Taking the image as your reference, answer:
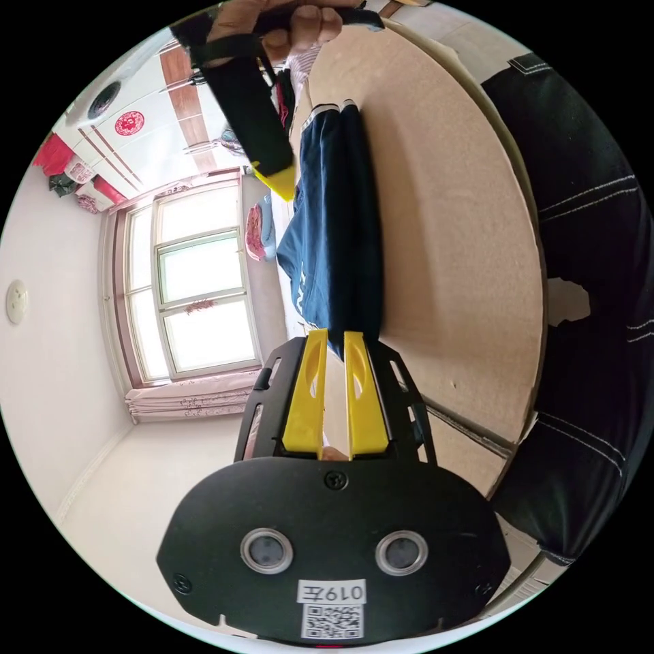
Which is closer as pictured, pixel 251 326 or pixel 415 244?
pixel 415 244

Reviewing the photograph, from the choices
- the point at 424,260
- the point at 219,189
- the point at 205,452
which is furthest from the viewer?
the point at 219,189

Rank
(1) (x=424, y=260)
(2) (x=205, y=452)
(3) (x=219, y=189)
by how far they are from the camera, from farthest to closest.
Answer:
(3) (x=219, y=189)
(2) (x=205, y=452)
(1) (x=424, y=260)

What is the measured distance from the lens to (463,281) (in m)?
0.13

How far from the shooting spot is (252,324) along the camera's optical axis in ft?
10.13

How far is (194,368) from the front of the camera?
3.14 m

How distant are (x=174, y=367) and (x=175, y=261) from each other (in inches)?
81.23

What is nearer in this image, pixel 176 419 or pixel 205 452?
pixel 205 452

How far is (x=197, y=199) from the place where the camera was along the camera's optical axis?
2685 millimetres

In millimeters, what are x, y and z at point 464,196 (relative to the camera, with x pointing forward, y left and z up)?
(101, -100, 102)

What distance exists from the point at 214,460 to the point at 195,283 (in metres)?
3.01

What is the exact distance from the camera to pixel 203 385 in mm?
2876

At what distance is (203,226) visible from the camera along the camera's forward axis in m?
2.82

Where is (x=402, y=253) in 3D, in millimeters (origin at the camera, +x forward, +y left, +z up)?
(188, -77, 85)

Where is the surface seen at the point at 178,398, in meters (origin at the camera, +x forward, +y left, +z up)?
(2.772, 2.881, -1.236)

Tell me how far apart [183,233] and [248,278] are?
1.77 metres

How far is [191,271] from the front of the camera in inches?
114.61

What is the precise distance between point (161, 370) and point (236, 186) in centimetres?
397.0

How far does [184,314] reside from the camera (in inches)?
117.12

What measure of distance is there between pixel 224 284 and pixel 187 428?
9.011 ft

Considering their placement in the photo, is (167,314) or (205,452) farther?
(167,314)

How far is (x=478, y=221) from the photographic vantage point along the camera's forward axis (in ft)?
0.32

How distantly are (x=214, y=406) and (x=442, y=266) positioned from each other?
12.500ft
